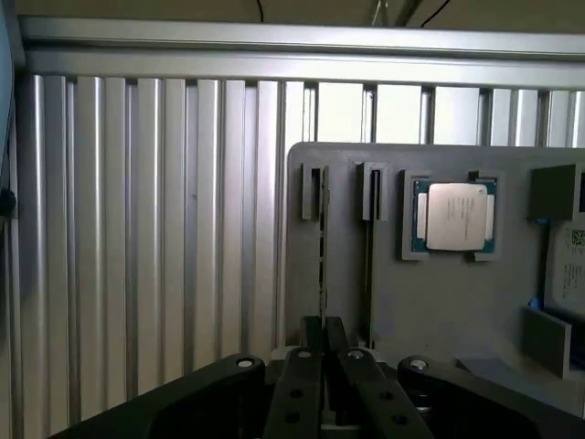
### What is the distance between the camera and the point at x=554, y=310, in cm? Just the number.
22.6

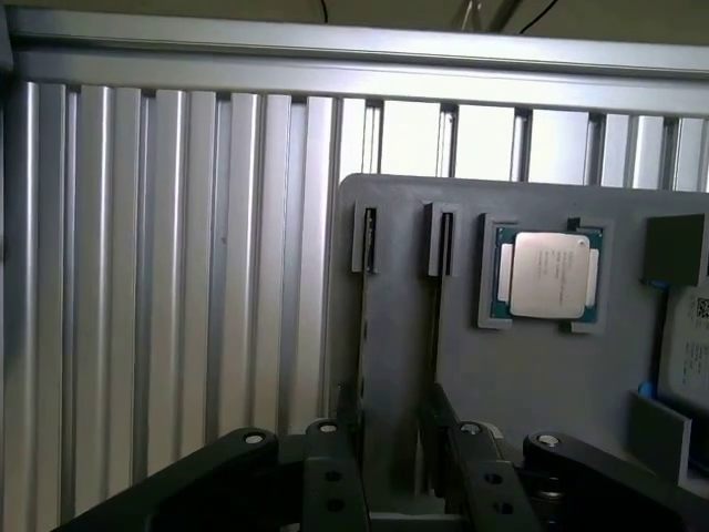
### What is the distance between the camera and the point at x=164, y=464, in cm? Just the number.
24.1

